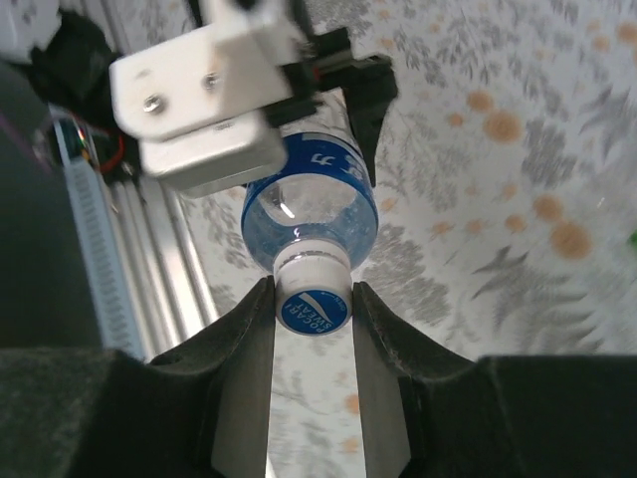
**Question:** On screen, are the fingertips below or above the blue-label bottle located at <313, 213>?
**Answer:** Below.

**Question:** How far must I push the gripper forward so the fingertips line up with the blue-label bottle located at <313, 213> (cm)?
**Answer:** Roughly 3.5 cm.

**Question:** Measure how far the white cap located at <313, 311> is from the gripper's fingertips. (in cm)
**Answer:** Roughly 1.4 cm.

